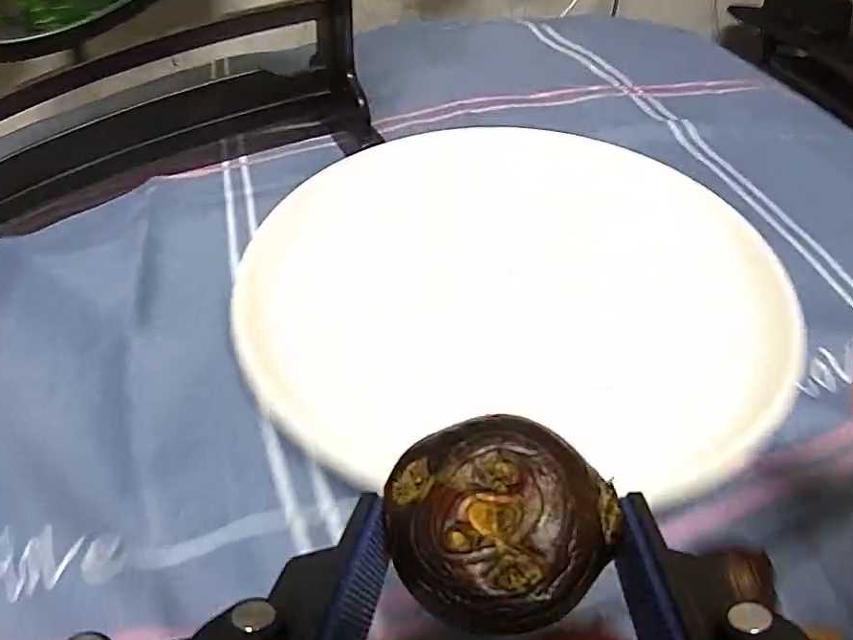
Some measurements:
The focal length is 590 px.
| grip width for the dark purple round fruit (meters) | 0.045 |
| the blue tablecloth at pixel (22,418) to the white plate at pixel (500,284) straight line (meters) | 0.246 |
